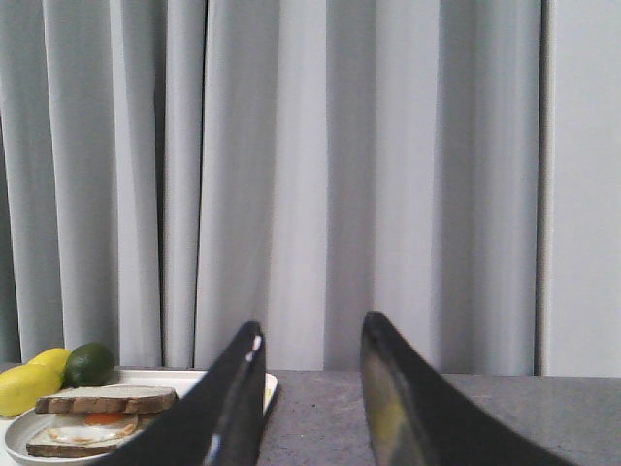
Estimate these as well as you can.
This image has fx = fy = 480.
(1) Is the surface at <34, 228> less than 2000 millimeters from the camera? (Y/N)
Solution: Y
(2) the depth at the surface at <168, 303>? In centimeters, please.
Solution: 80.6 centimeters
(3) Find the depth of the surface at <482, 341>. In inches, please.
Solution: 30.3 inches
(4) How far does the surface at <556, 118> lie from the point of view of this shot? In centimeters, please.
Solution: 69.9 centimeters
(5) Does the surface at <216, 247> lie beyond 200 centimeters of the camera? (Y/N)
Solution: N
